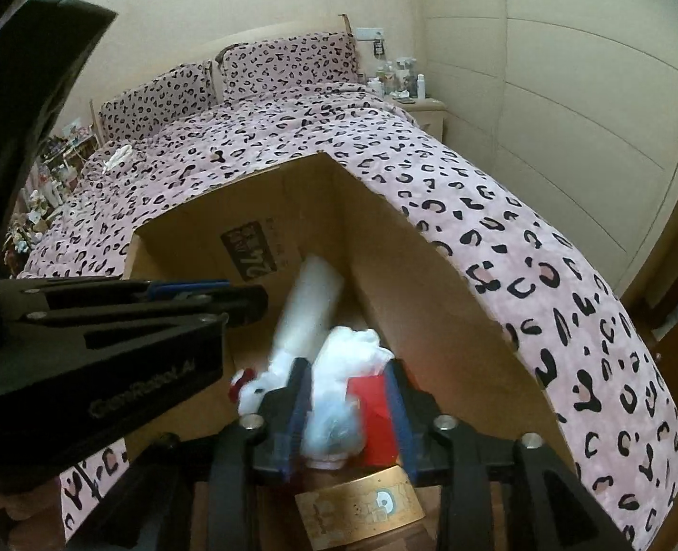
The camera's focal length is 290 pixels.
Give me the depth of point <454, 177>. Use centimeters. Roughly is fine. 47 centimeters
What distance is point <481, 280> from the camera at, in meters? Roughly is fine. 0.30 meters
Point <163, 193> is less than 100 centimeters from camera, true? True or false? True
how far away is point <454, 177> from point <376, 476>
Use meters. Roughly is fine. 0.47 meters
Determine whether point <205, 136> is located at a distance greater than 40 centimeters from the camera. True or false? True
